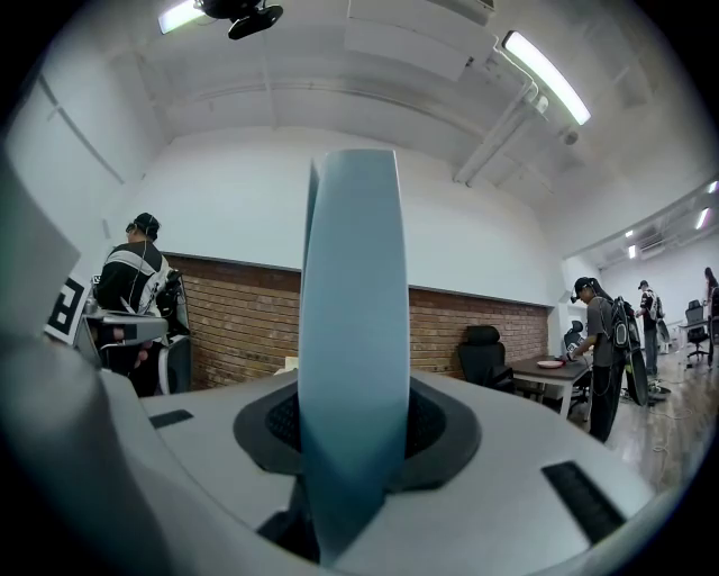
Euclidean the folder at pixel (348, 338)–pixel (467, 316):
1.67m
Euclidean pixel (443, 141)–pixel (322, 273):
2.27m
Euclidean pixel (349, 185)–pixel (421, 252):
1.30m
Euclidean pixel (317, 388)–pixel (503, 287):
1.97m
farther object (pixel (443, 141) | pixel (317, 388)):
pixel (443, 141)
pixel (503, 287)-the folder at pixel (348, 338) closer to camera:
the folder at pixel (348, 338)
